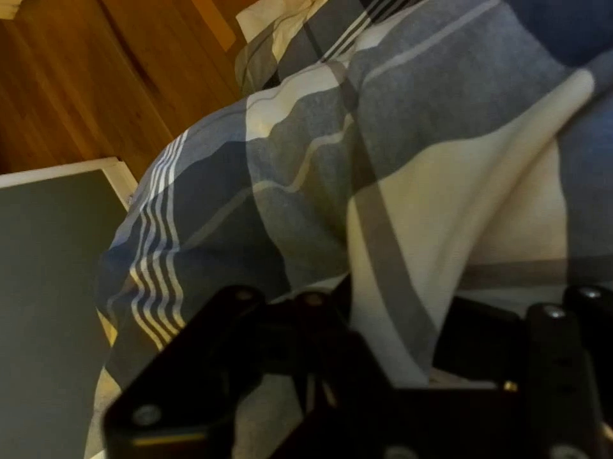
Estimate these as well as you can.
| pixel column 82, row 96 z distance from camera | 190.2 cm |
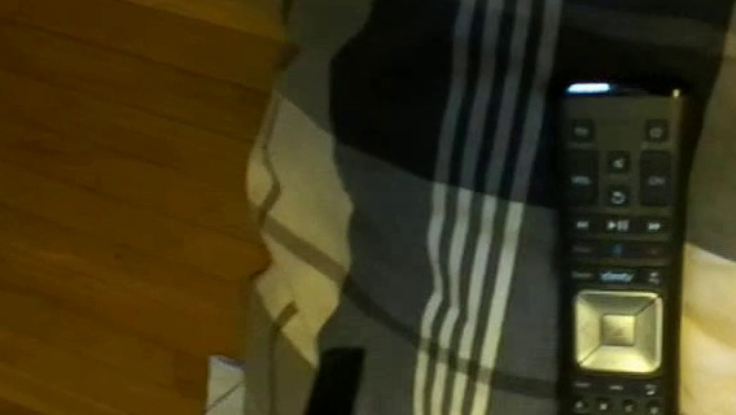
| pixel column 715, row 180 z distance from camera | 33.5 cm |
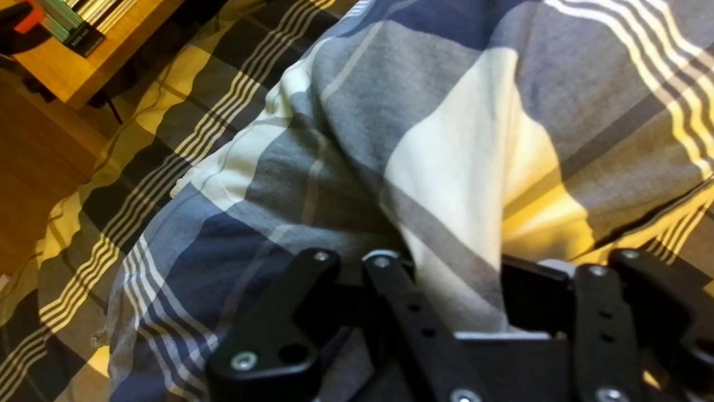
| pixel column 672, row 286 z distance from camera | 10.6 cm |
